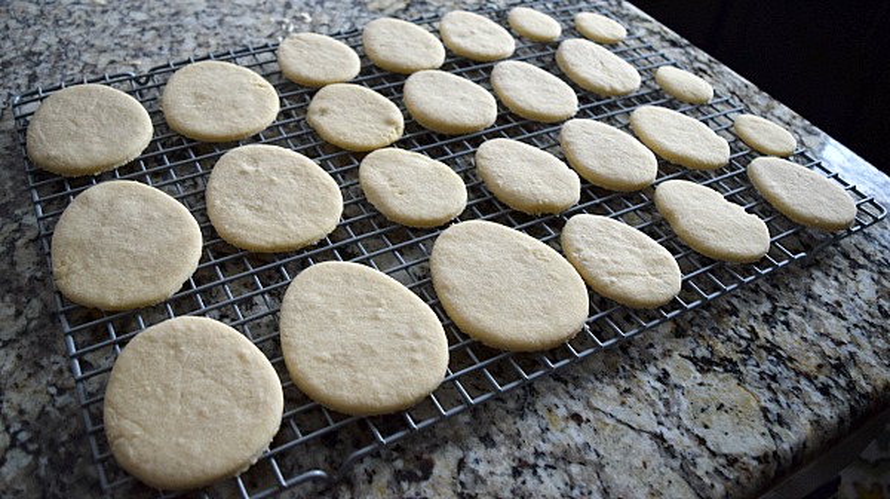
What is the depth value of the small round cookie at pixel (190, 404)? 0.353 m.
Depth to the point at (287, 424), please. 0.365 m.
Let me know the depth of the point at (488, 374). 0.384 m.
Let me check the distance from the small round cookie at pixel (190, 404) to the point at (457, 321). 0.116 m.
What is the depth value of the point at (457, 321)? 0.402 m.
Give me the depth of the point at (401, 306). 0.401 m.
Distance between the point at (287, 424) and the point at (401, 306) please 0.071 m.
